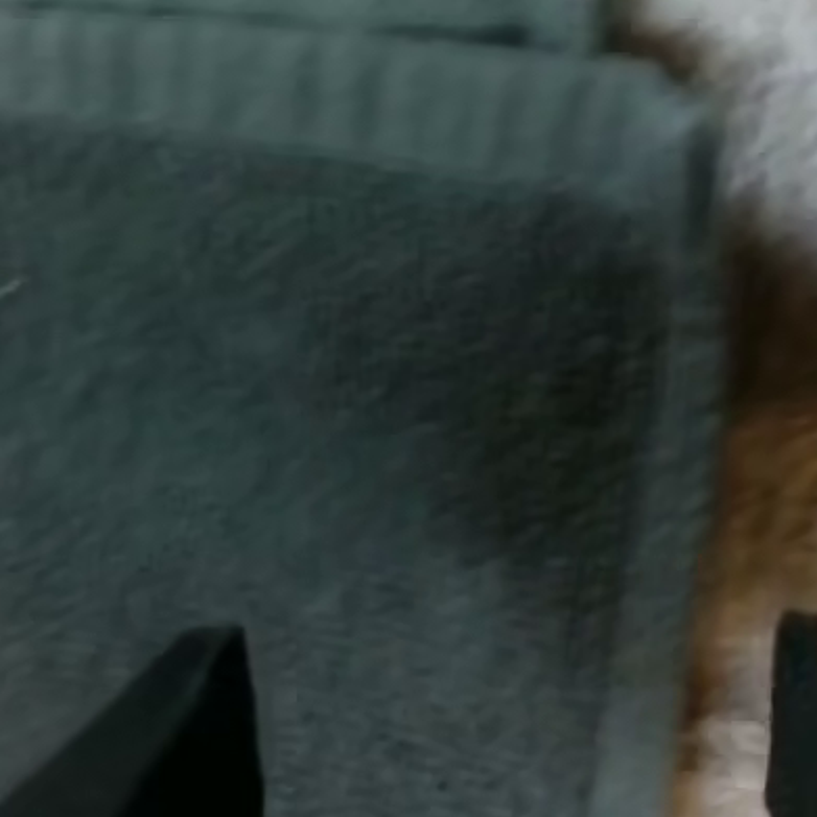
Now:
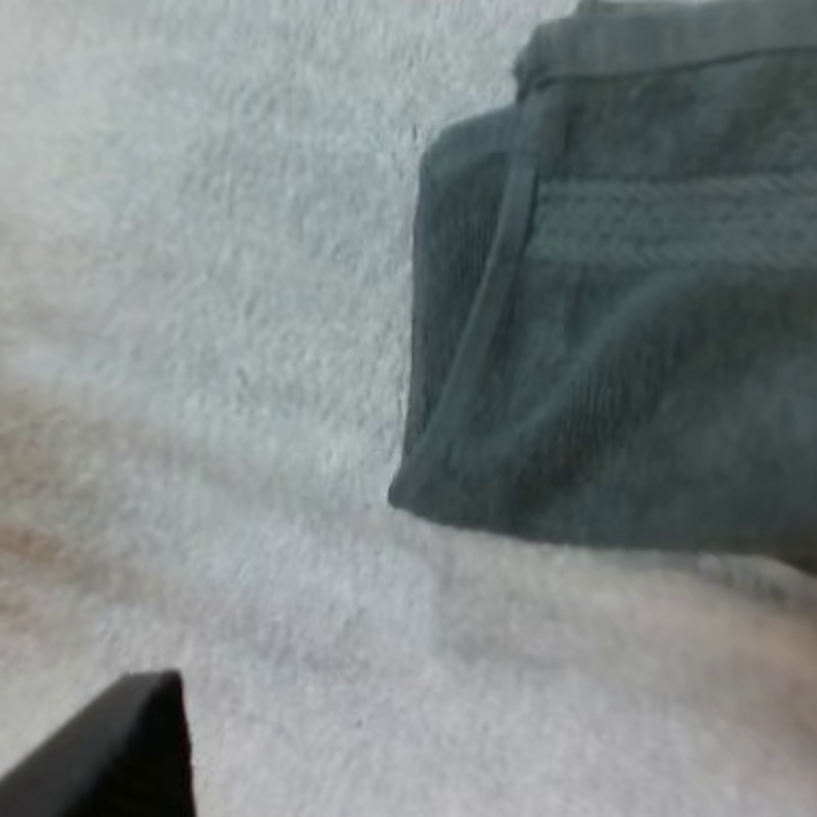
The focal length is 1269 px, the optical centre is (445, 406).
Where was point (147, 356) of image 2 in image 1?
out of view
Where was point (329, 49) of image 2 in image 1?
out of view
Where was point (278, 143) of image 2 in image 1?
out of view
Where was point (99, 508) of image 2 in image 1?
out of view
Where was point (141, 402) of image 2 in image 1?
out of view
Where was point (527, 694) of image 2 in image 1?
out of view
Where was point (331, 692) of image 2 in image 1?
out of view
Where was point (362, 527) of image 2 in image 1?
out of view
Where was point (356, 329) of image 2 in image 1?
out of view
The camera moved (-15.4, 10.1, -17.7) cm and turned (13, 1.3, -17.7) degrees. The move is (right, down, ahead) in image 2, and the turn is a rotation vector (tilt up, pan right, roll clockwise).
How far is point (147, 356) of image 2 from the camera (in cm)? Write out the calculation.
In image 1: out of view, so can't triangulate
Depth by eye ~ 41.8 cm
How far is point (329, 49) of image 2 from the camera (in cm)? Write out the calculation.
In image 1: out of view, so can't triangulate
Depth by eye ~ 40.0 cm
